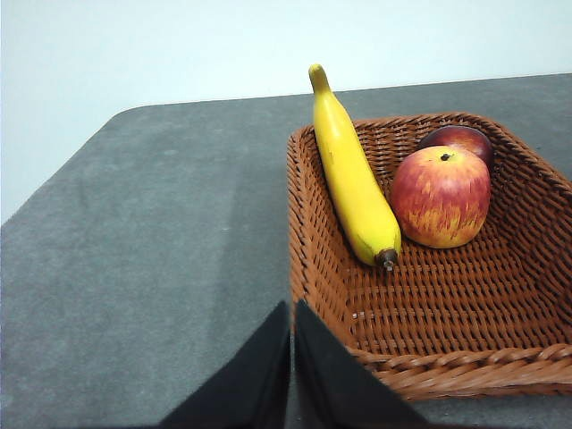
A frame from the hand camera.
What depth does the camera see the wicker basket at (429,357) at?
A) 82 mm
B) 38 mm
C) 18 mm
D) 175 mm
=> D
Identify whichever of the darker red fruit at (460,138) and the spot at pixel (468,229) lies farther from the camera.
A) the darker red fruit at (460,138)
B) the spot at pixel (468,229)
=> A
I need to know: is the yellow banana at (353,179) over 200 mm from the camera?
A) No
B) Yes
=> B
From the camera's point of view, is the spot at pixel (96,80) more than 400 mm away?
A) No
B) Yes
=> B
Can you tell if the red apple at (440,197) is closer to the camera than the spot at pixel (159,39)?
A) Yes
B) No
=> A
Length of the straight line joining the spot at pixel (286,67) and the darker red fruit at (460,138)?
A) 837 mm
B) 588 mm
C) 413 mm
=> C
